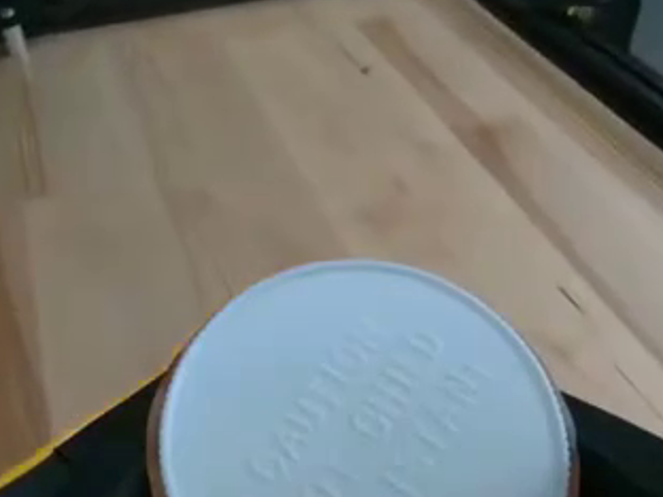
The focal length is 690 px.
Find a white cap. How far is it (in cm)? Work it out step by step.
Position in the image: (366, 430)
Endpoints: (158, 455), (572, 455)
Apparent size = 572 - 158 = 414 px
Physical size ≈ 4.1 cm
Depth = focal length · physical size / apparent size = 690 · 4.1 / 414 = 6.8 cm
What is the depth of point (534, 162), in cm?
35.1
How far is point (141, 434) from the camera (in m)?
0.080
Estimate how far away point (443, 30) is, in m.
0.452
